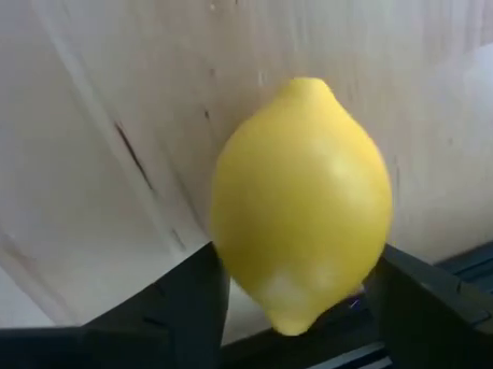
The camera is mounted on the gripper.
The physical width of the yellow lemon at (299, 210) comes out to 47 millimetres.
